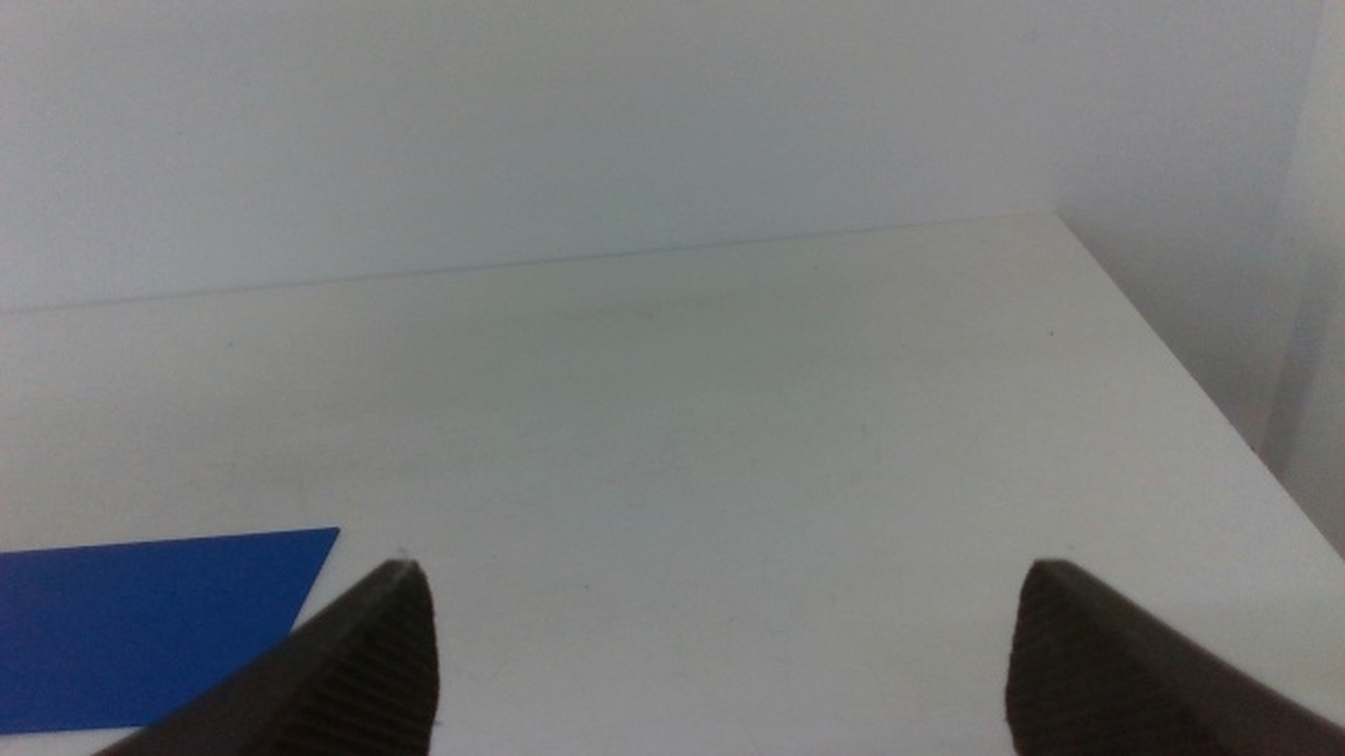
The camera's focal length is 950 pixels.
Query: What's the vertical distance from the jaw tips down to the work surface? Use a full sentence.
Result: The tool tip's height over the work surface is 15.7 cm.
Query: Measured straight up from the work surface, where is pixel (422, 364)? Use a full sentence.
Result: Relative to the work surface, the height of pixel (422, 364) is 0.0 cm.
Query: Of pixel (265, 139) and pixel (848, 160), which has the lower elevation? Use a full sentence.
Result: The one that's lower is pixel (848, 160).
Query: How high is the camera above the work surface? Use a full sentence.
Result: The camera is 24.5 cm above the work surface.
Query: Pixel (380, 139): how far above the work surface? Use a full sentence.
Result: Pixel (380, 139) is 9.6 cm above the work surface.
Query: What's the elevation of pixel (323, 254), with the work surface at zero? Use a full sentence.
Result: Pixel (323, 254) is 2.2 cm above the work surface.
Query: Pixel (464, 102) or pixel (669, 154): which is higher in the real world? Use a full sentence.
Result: Of pixel (464, 102) and pixel (669, 154), pixel (464, 102) is higher.
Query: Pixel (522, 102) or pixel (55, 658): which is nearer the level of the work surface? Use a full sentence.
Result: Of pixel (522, 102) and pixel (55, 658), pixel (55, 658) is lower.
